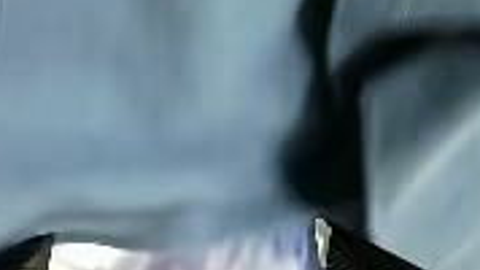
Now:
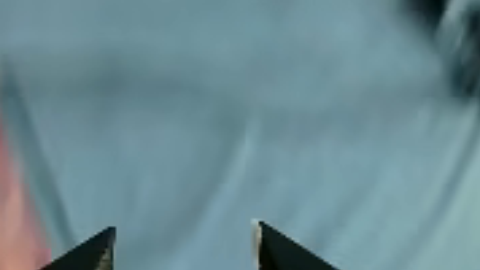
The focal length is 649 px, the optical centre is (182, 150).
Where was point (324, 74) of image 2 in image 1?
[226, 168]
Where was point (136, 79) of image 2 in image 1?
out of view
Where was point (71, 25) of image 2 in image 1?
out of view
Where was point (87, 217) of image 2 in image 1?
out of view
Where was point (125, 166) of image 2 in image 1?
out of view
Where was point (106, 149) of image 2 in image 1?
out of view
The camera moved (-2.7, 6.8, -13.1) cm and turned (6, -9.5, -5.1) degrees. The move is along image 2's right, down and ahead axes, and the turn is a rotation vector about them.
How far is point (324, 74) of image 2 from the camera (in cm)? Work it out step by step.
Same point in image 1: (226, 168)
Lens distortion: small
With the camera's turn undone = (226, 168) rotated by (-6, 9.5, 5.1) degrees = (332, 247)
Shift in y = 247 - 74 = 173 px
Pixels from centre = 247 - 150 = 97 px
Depth = (focal length * move down - pixels from centre * move ahead) / shift = (649 * 6.8 - 97 * (-13.1)) / 173 = (4413.2 - (-1270.7)) / 173 = 5683.9 / 173 = 32.9 cm
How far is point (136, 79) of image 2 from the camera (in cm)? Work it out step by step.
Same point in image 1: out of view, so can't triangulate
Estimated depth ≈ 27.6 cm
